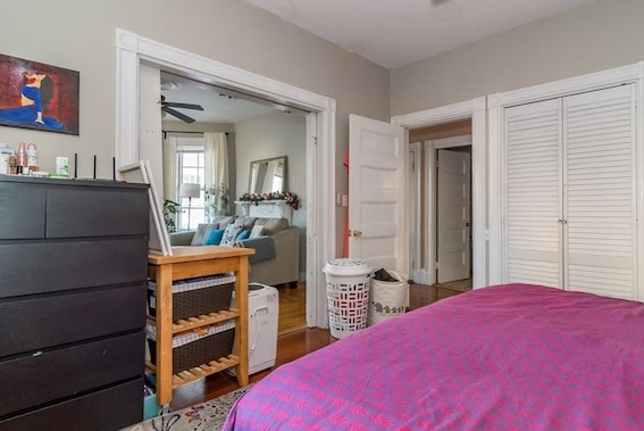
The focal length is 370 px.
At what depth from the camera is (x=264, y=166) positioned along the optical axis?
6371mm

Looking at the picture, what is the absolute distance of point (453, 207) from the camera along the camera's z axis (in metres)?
5.64

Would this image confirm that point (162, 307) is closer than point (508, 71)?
Yes

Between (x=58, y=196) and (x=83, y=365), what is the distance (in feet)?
2.35

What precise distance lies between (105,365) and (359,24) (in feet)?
9.70

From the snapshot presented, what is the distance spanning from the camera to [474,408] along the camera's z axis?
78 cm

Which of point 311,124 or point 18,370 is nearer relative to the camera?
point 18,370

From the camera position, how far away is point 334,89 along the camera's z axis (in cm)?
346

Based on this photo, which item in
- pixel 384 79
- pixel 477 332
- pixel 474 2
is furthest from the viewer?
pixel 384 79

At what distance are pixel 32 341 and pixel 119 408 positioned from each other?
0.50 metres

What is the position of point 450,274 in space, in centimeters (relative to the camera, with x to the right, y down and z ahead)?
(197, 90, 556)

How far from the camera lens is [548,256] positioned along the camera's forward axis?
117 inches

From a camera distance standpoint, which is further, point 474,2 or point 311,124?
point 311,124

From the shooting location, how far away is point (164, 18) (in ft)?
7.64

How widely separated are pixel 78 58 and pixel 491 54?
316 centimetres

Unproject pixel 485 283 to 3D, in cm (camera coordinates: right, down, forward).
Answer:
(148, 61, 328)

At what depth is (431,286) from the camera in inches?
209

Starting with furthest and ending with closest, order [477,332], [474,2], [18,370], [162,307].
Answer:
[474,2]
[162,307]
[18,370]
[477,332]

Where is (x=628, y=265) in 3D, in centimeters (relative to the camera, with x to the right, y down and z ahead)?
(224, 36, 260)

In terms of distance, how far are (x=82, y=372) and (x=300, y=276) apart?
13.3 ft

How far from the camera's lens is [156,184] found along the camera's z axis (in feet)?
7.50

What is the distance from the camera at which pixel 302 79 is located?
3189 millimetres

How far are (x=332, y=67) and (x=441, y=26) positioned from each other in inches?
40.2
